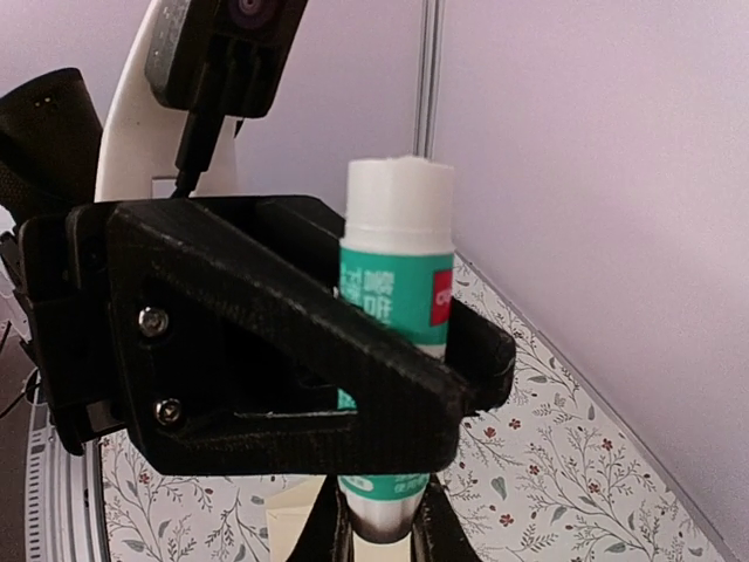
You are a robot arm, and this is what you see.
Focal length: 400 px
Operator: If the camera were focused on the glue stick @ (396, 245), would switching to the envelope @ (289, 508) mean focusing farther away?
Robot: yes
Operator: Relative to the envelope @ (289, 508), does the glue stick @ (396, 245) belong to the foreground or the background of the shot?
Robot: the foreground
